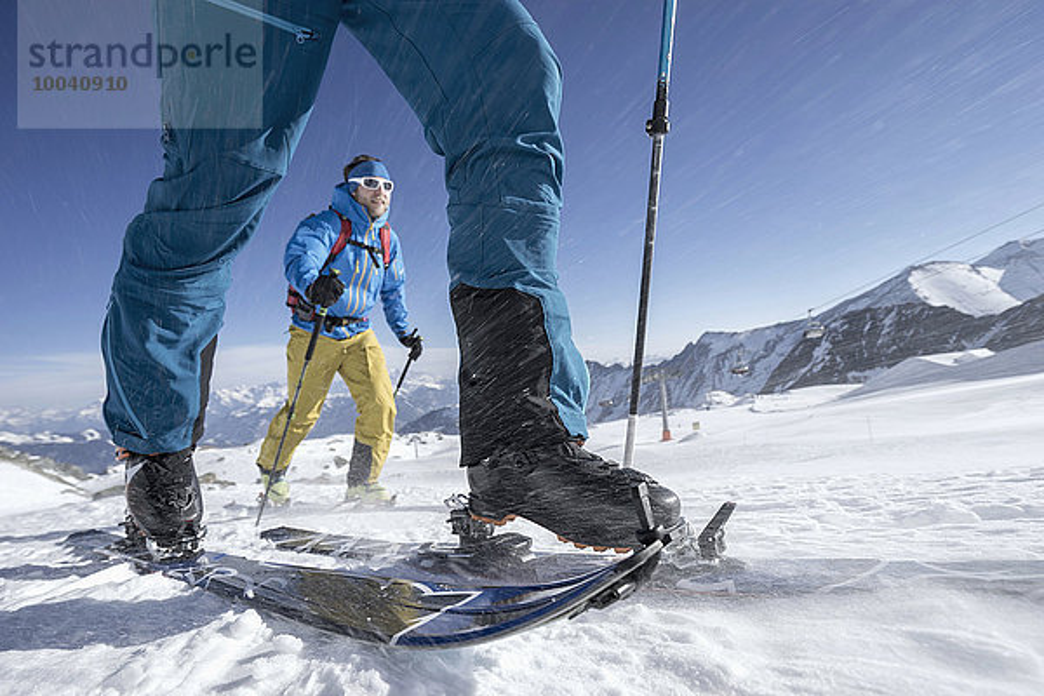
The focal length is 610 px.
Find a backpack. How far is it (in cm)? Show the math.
Position in the image: (334, 251)
Edge pixels: (291, 308), (387, 223)
Apparent size = √((387 - 291)² + (308 - 223)²) = 128 px
True size ≈ 56.2 cm
Depth = focal length × true size / apparent size = 610 × 56.2 / 128 = 267.8 cm
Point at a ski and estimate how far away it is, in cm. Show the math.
Position in the image: (401, 592)
Edge pixels: (66, 540), (630, 592)
Apparent size = √((630 - 66)² + (592 - 540)²) = 566 px
True size ≈ 96.8 cm
Depth = focal length × true size / apparent size = 610 × 96.8 / 566 = 104.3 cm
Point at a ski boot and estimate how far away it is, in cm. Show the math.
Position in the image: (571, 496)
Edge pixels: (468, 477), (681, 517)
Apparent size = √((681 - 468)² + (517 - 477)²) = 217 px
True size ≈ 35.6 cm
Depth = focal length × true size / apparent size = 610 × 35.6 / 217 = 100.1 cm
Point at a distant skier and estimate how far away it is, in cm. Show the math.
Position in the image: (345, 329)
Edge pixels: (348, 496), (362, 155)
Apparent size = √((362 - 348)² + (496 - 155)²) = 341 px
True size ≈ 162.3 cm
Depth = focal length × true size / apparent size = 610 × 162.3 / 341 = 290.3 cm
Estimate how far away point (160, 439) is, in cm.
118.6
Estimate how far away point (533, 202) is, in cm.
105.3
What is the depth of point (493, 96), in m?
1.050
